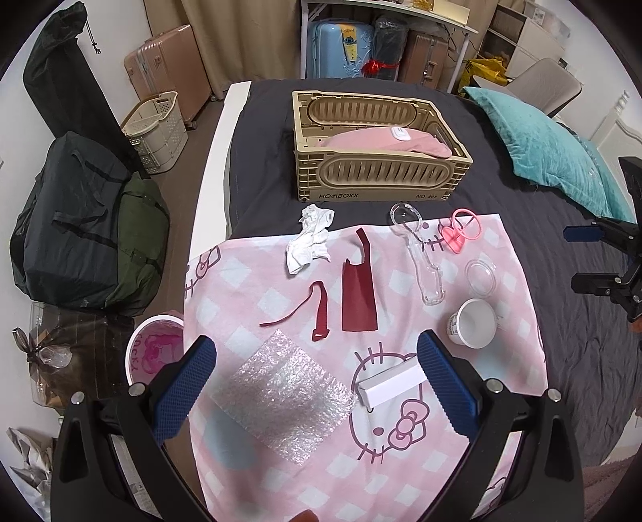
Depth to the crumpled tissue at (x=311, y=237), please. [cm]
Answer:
35.0 cm
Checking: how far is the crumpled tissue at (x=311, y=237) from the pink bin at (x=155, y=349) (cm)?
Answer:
56.7 cm
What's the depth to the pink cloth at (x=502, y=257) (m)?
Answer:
0.380 m
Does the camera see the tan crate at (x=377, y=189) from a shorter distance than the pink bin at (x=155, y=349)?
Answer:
yes
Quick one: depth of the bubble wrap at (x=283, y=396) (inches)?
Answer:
10.9 in
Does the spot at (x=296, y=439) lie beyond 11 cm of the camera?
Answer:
yes
